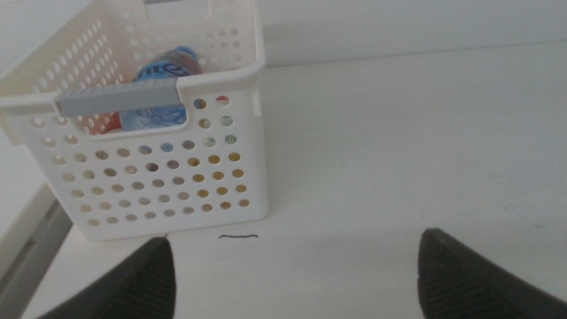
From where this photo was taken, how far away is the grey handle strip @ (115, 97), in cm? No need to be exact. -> 24cm
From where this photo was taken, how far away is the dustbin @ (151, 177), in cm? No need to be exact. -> 30cm
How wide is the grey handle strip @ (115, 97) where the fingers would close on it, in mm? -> 16mm
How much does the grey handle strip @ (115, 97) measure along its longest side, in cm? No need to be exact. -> 8cm
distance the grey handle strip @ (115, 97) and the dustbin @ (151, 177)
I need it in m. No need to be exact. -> 0.08m
